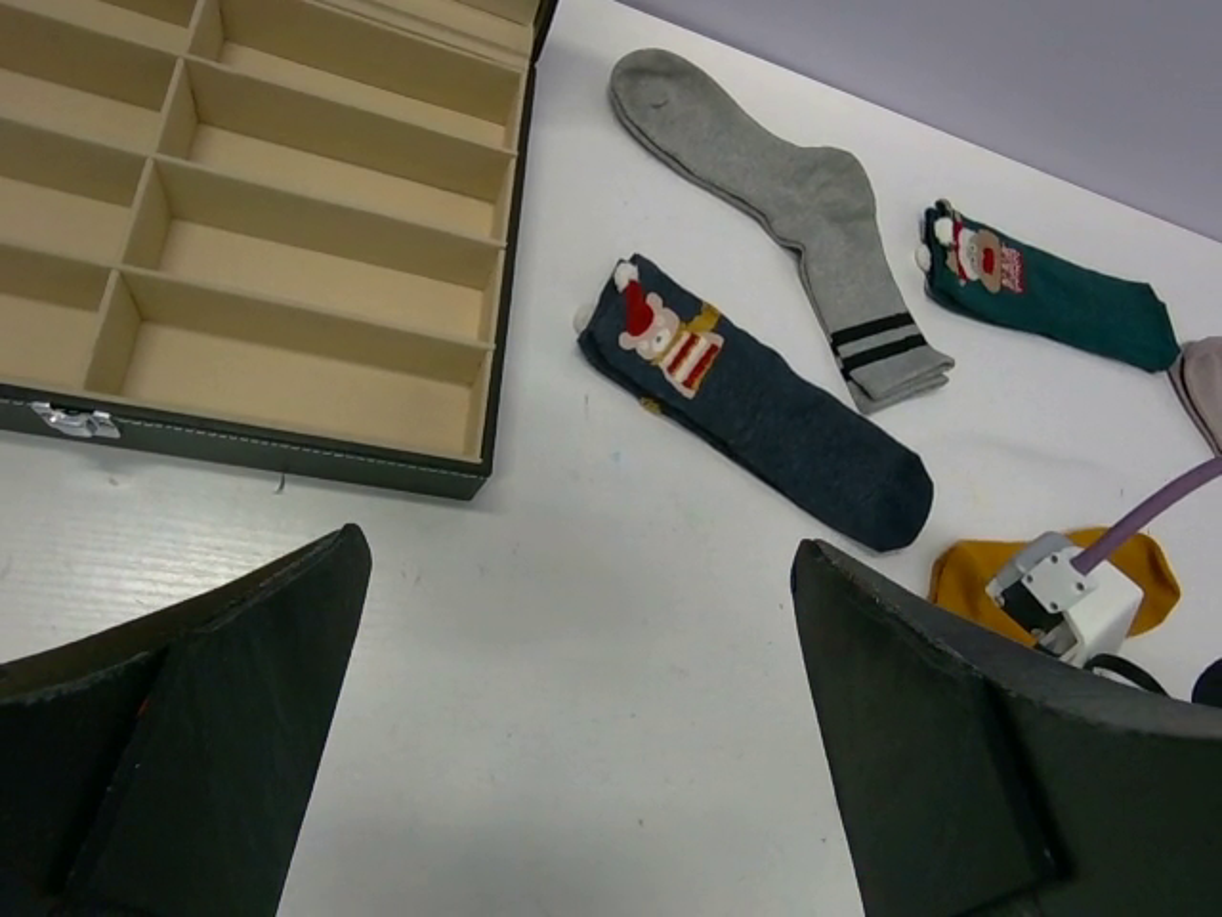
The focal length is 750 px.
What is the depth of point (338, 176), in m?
0.409
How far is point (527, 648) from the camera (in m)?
0.376
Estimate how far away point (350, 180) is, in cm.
41.1
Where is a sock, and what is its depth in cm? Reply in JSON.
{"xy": [808, 195], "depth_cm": 52.6}
